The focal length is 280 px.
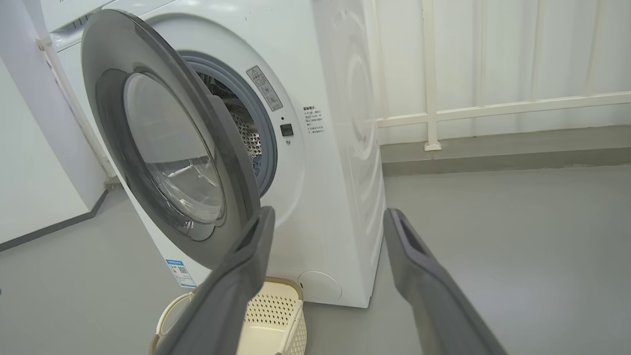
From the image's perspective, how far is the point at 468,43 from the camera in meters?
1.02

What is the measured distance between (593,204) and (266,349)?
1.01m

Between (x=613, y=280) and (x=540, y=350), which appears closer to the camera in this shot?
(x=540, y=350)

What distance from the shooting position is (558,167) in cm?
101.9

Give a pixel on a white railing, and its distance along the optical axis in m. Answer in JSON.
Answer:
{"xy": [523, 106], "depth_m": 1.020}

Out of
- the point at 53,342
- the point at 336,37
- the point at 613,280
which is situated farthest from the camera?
the point at 53,342

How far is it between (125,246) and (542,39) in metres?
1.86

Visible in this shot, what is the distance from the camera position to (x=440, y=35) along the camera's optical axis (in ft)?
3.40

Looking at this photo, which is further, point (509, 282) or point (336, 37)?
point (509, 282)

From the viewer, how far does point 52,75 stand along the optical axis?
5.103ft

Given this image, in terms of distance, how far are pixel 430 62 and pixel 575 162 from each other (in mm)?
682

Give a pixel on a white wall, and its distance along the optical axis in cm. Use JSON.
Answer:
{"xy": [12, 165], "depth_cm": 144.4}

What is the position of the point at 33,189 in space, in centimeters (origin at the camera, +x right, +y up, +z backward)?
(-159.7, -7.1, -151.0)

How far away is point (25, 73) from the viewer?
1411 mm

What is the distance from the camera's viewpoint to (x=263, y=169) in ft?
1.78

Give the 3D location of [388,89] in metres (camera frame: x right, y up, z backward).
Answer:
(0.311, 0.375, -1.149)

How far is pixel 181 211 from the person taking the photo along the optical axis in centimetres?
60.2

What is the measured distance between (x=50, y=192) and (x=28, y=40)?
0.87 m

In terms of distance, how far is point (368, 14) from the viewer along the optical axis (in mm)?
1035
